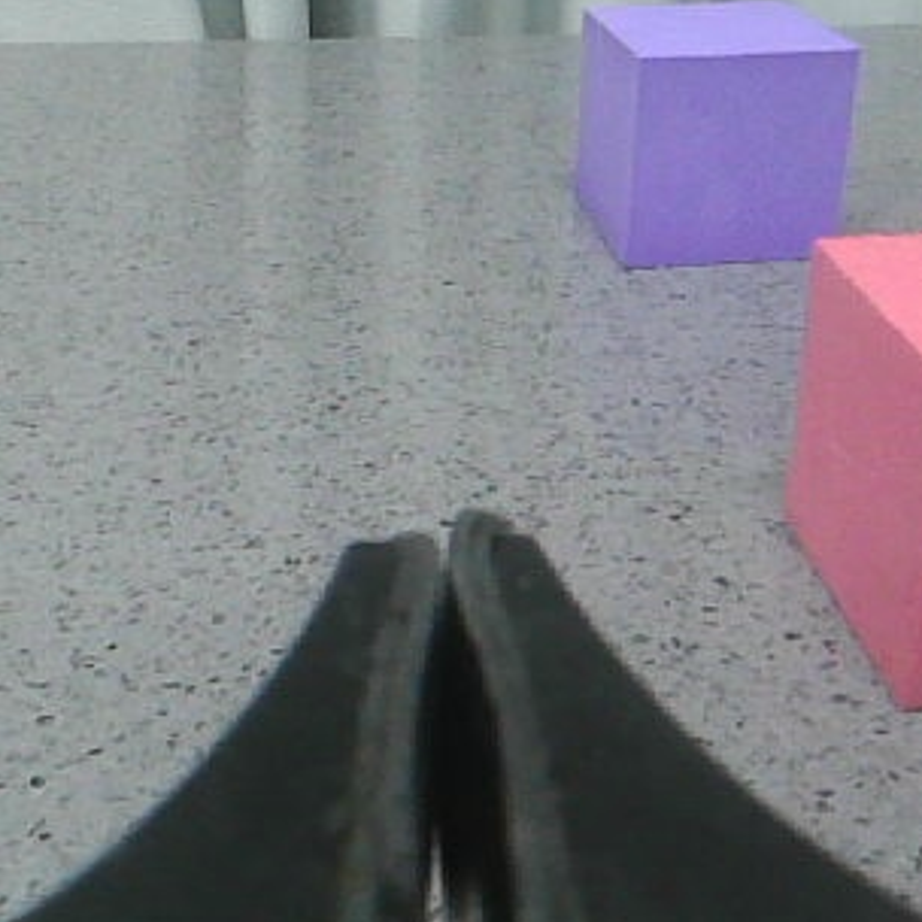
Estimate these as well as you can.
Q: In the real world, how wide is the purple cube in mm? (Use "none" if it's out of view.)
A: 81 millimetres.
